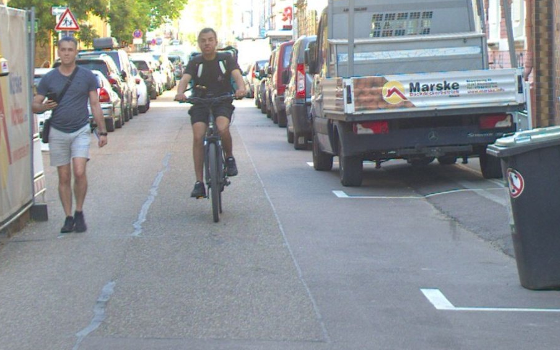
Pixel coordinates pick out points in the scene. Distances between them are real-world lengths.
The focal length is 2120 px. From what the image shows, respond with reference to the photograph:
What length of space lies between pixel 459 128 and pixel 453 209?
2976 mm

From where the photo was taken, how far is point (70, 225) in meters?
19.5

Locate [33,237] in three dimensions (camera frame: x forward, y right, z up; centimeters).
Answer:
(1805, -208, -53)

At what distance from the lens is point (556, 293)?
46.6 ft

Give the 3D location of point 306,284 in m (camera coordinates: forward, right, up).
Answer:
(14.48, 0.18, -0.74)

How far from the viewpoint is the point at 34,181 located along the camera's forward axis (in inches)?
734

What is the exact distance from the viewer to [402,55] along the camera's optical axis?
25976 mm

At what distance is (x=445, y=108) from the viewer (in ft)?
79.0

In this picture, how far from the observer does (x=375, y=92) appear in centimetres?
2402

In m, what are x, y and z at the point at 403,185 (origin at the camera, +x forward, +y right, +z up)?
(25.59, 1.49, -0.12)

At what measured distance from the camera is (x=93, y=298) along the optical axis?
1338 centimetres

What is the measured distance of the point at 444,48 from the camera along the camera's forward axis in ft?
85.3

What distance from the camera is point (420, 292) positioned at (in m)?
14.2

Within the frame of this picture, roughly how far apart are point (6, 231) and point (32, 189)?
5.52 ft
